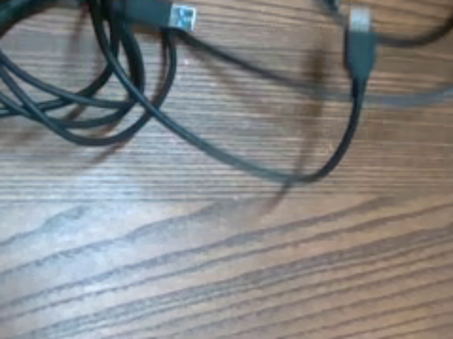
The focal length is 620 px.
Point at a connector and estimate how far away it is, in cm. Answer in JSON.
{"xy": [152, 12], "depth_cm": 32.4}
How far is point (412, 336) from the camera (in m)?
0.36
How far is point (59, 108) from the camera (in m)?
0.32
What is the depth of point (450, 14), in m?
0.41
